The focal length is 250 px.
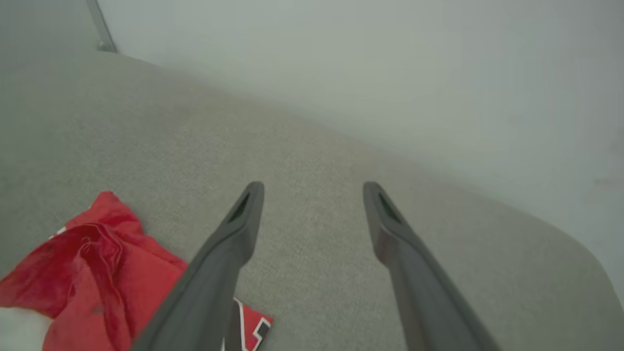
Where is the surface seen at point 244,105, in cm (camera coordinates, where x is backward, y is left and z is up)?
(-47.1, 12.8, 13.3)

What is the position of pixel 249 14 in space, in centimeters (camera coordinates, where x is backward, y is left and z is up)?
(-57.5, 14.6, 37.7)

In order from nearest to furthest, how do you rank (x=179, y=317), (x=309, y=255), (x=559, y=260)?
(x=179, y=317), (x=309, y=255), (x=559, y=260)

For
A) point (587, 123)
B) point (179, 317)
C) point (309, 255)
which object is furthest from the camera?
point (587, 123)

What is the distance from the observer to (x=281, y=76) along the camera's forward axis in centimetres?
63.9

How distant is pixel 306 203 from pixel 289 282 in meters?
0.101

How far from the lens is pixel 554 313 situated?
10.95 inches

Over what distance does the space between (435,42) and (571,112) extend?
26.5 cm

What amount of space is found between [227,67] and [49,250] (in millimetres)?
626

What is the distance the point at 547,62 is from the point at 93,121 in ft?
2.387

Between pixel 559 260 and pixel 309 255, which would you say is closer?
pixel 309 255

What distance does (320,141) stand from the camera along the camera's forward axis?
0.426 metres

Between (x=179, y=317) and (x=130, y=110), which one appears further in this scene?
(x=130, y=110)

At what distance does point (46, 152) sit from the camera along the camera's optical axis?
0.321 metres

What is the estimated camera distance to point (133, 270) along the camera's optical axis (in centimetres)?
21.7

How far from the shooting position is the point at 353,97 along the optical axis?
1.917ft

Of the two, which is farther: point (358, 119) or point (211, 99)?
point (358, 119)

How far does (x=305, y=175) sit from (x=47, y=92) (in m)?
0.483

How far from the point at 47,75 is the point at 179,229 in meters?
0.487

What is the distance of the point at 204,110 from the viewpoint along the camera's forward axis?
0.438 metres

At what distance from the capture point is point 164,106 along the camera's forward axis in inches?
16.78

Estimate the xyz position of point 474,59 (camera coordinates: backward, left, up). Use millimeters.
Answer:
(-437, -288, 206)

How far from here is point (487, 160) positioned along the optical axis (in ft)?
1.752
